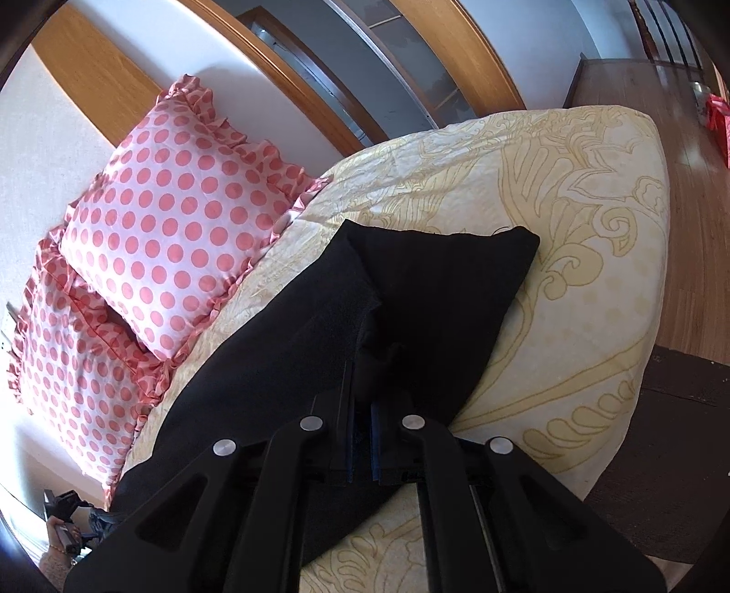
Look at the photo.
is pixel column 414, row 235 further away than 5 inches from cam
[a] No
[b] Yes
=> b
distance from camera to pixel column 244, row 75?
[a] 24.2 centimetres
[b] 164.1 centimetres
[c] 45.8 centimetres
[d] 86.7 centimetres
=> c
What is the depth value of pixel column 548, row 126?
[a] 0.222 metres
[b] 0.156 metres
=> b
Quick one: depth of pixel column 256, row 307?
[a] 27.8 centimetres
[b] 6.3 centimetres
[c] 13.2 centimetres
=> a
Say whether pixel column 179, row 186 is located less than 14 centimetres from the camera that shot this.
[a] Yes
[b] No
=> b
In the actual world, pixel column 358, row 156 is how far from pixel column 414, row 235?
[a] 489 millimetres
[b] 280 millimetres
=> b
